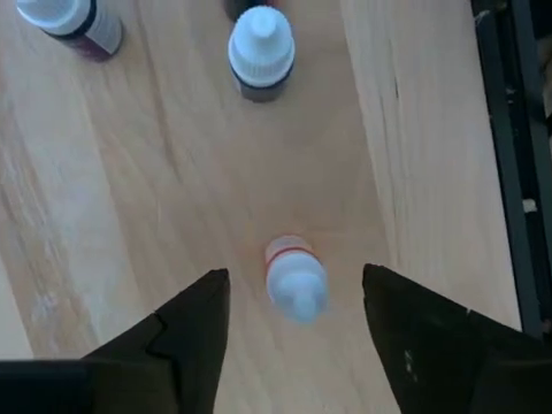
Prompt: How far is the small red bottle at column 293, row 276 from the end effector fingertips? (Unit: centimeters) Answer in JSON.
Response: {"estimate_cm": 0.9}

